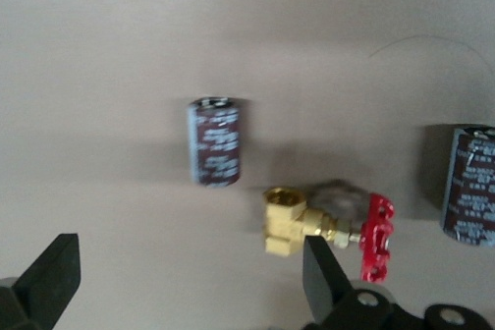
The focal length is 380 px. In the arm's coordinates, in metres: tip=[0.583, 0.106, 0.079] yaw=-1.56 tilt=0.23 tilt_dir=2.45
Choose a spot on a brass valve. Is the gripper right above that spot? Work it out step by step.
Brass valve: pixel (292, 221)
Going straight down, the gripper lands at: (218, 174)
Offset right in the image ≈ 0.046 m
Offset up in the image ≈ -0.017 m
Image right, in the arm's axes = (cos(yaw), sin(yaw)) = (cos(-1.56), sin(-1.56)) = (0.011, -1.000)
Image up, in the arm's axes = (-sin(yaw), cos(yaw)) = (1.000, 0.011)
Move = offset right × image right + offset up × image up = 0.046 × (0.011, -1.000) + (-0.017) × (1.000, 0.011) = (-0.016, -0.046) m
New position = tip + move = (0.583, 0.106) + (-0.016, -0.046) = (0.567, 0.060) m
Length of the move = √((-0.016)² + (-0.046)²) = 0.049 m
Lined up (within 0.02 m)? 0.049 ≥ 0.02, so no
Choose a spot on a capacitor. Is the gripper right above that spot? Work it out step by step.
Capacitor: pixel (485, 151)
Going straight down, the gripper lands at: (218, 174)
Offset right in the image ≈ 0.140 m
Offset up in the image ≈ 0.031 m
Image right, in the arm's axes = (cos(yaw), sin(yaw)) = (cos(-1.56), sin(-1.56)) = (0.011, -1.000)
Image up, in the arm's axes = (-sin(yaw), cos(yaw)) = (1.000, 0.011)
Move = offset right × image right + offset up × image up = 0.140 × (0.011, -1.000) + 0.031 × (1.000, 0.011) = (0.033, -0.140) m
New position = tip + move = (0.583, 0.106) + (0.033, -0.140) = (0.616, -0.034) m
Length of the move = √(0.033² + (-0.140)²) = 0.144 m
Lined up (within 0.02 m)? 0.144 ≥ 0.02, so no
